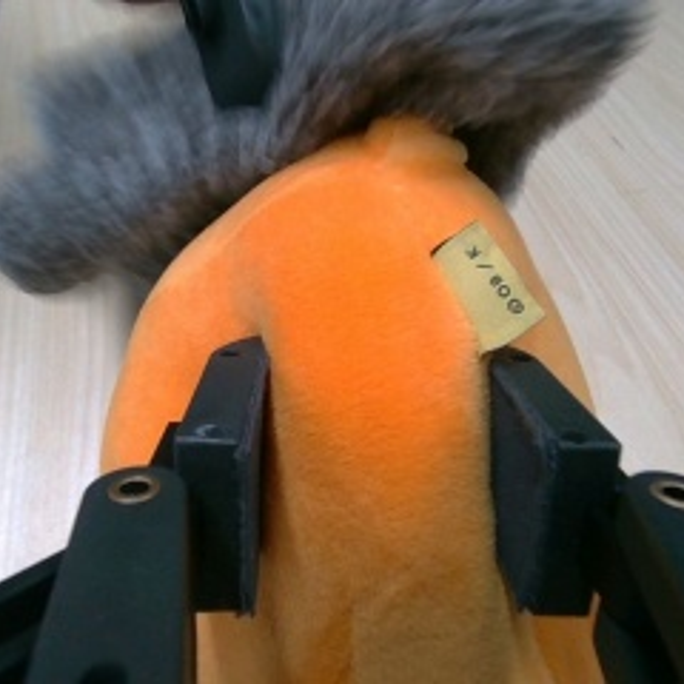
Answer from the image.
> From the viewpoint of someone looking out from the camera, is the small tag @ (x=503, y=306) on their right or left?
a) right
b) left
a) right
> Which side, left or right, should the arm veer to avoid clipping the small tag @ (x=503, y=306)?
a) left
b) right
a) left
